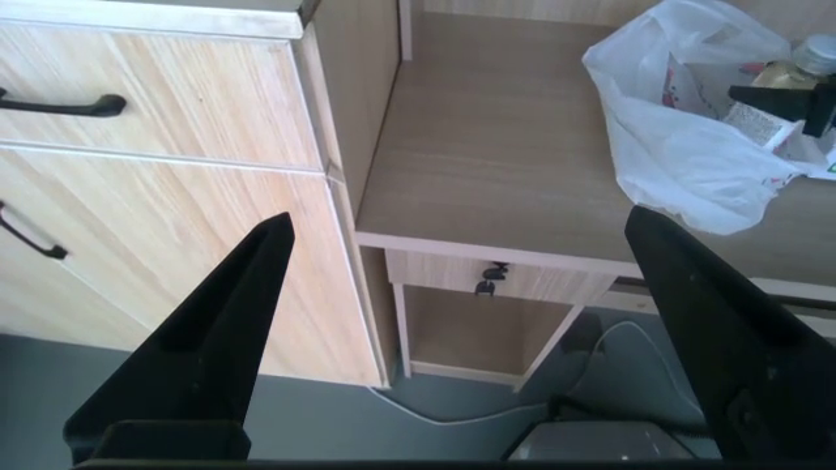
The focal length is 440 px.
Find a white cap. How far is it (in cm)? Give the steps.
Position in the image: (814, 54)
Endpoints: (813, 35), (813, 73)
Size in pixels = 73 - 35 = 38 px
Physical size ≈ 3.5 cm
Depth = focal length · physical size / size in pixels = 440 · 3.5 / 38 = 40.5 cm
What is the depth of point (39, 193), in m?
0.477
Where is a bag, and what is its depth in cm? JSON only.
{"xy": [692, 50], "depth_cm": 59.0}
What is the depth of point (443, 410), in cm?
103.2
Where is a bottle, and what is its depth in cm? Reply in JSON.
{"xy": [797, 73], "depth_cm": 40.9}
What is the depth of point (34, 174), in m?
0.446
